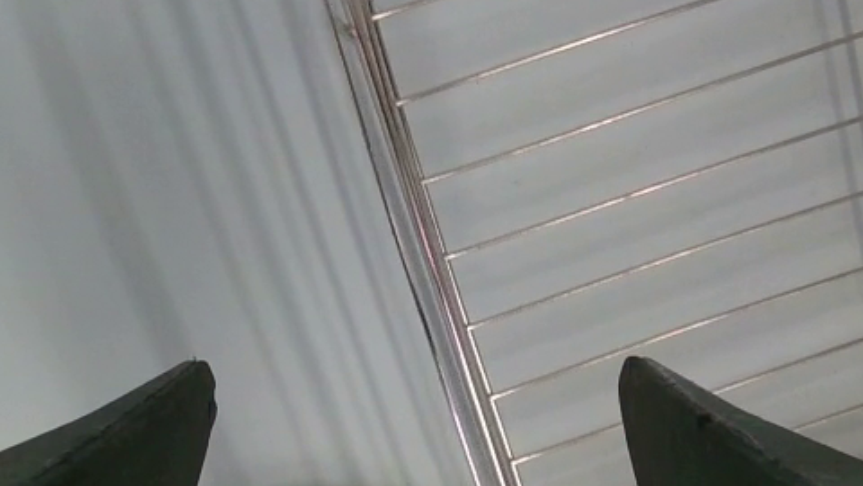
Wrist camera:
Distance of the rack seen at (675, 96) from the lens?
(A) 28.3 centimeters
(B) 43.1 centimeters
Answer:
A
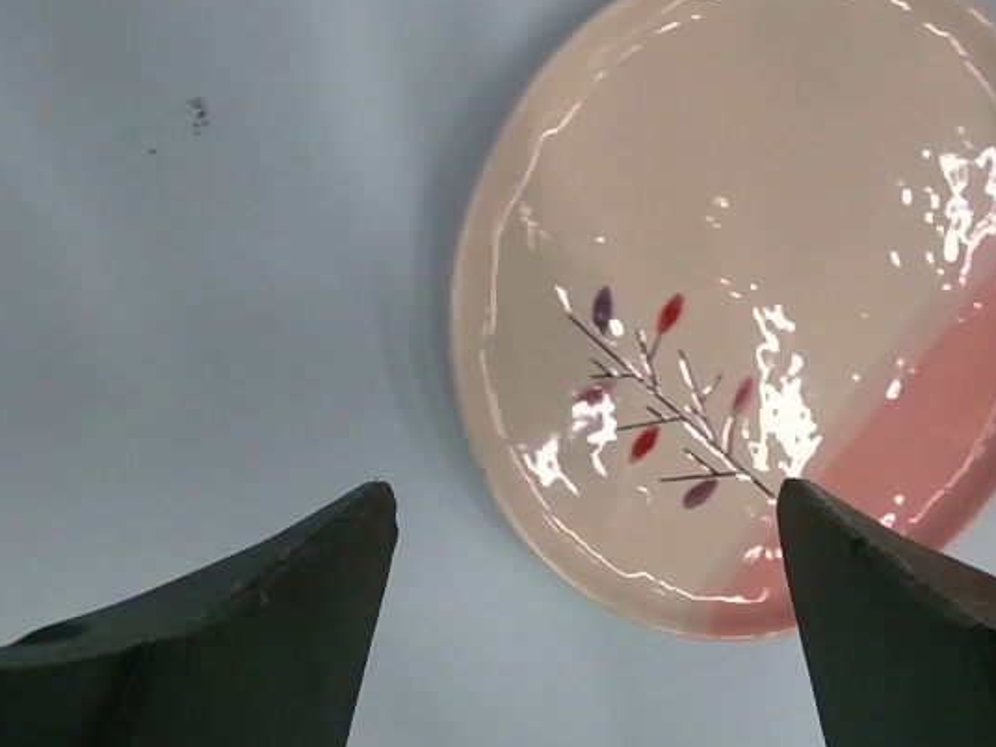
Distance of the plate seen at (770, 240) from the lens?
(A) 21.7 centimeters
(B) 33.6 centimeters
(C) 52.2 centimeters
Answer:
A
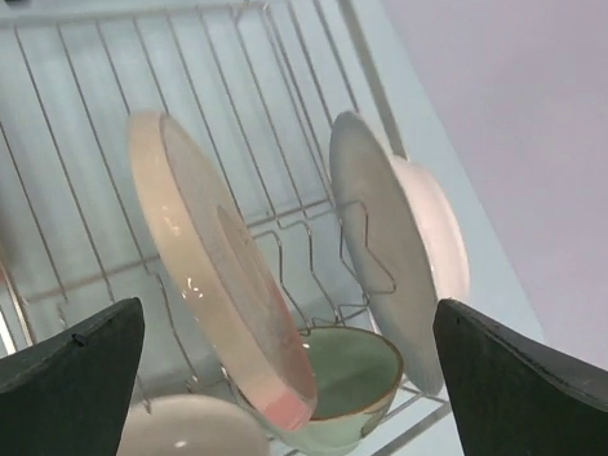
Distance of the rack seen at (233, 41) from the lens?
(A) 48.2 centimeters
(B) 26.4 centimeters
Answer:
A
